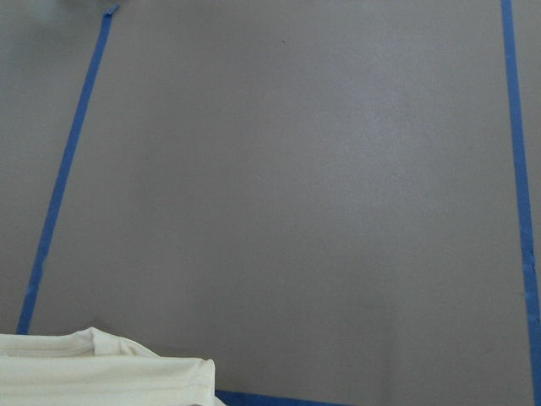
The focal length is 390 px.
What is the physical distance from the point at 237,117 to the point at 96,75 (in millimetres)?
151

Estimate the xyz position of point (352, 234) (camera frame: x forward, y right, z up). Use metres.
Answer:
(0.323, 0.067, -0.027)

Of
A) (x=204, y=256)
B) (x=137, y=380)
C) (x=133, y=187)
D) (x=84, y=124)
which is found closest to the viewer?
(x=137, y=380)

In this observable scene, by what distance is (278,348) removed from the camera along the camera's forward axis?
0.979 ft

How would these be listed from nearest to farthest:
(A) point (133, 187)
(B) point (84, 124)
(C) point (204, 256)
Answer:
(C) point (204, 256)
(A) point (133, 187)
(B) point (84, 124)

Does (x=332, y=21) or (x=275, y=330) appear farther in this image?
(x=332, y=21)

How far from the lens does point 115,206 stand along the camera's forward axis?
342 millimetres

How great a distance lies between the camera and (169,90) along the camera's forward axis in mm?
377

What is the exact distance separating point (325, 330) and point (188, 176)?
174 mm

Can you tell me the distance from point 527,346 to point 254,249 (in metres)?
0.219

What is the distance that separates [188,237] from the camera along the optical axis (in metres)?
0.329

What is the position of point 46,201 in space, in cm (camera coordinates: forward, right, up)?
(34.7, -20.0, 0.0)

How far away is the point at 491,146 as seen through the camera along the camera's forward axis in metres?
0.341

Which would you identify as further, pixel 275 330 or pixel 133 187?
pixel 133 187

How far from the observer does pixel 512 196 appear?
32.6 cm

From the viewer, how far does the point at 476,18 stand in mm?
384

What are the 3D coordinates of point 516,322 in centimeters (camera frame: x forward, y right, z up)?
(29.5, 18.6, -9.2)

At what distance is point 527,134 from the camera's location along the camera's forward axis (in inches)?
13.49

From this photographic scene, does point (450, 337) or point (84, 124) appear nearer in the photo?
point (450, 337)

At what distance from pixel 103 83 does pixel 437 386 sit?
1.289 feet

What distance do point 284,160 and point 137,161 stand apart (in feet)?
0.438

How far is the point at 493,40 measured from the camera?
1.230 ft

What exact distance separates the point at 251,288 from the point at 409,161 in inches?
6.85
